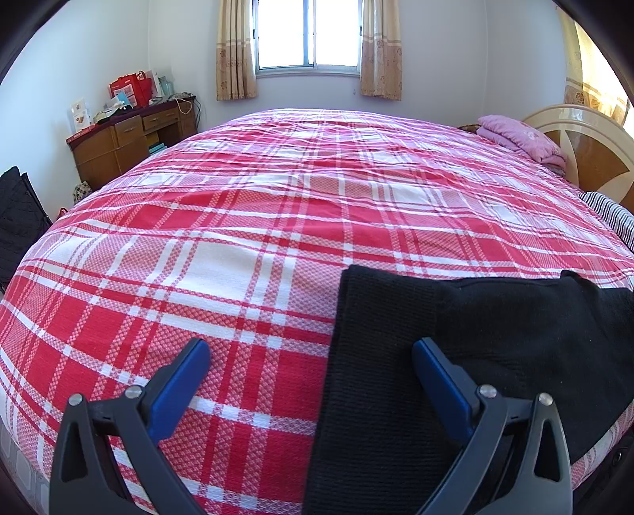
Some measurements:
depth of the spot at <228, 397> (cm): 9.4
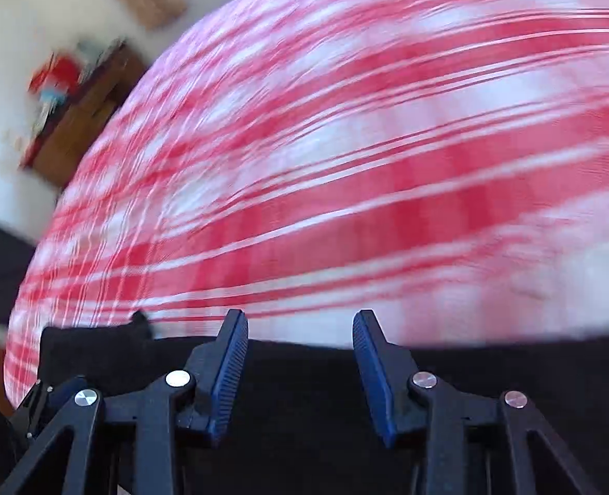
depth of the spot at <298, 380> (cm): 15.5
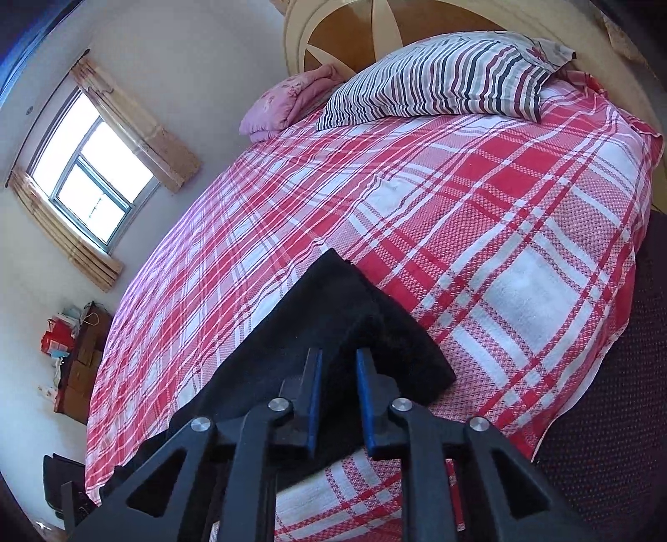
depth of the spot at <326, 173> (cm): 41.9
